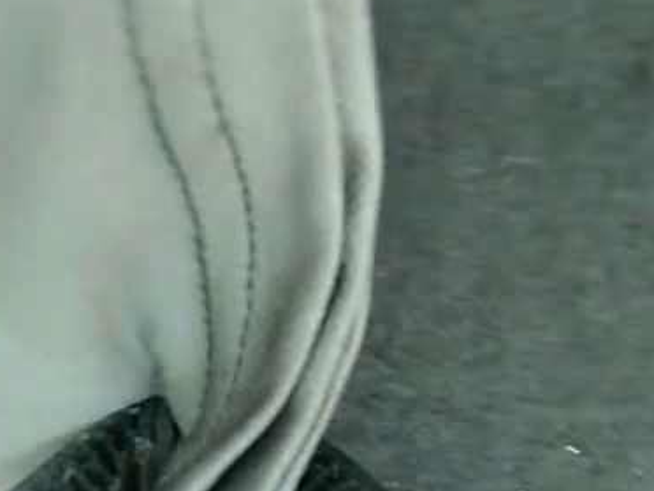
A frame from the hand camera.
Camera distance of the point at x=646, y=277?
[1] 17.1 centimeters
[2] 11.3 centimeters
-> [2] 11.3 centimeters
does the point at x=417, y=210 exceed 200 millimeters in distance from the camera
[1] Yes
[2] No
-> [2] No
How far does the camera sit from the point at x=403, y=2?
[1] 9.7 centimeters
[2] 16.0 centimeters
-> [1] 9.7 centimeters
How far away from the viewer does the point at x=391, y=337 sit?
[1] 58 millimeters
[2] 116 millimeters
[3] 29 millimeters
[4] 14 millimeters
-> [2] 116 millimeters
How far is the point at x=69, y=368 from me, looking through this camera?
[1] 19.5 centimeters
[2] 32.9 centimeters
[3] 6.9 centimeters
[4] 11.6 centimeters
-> [4] 11.6 centimeters
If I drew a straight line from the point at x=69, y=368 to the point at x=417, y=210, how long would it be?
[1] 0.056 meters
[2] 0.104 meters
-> [1] 0.056 meters
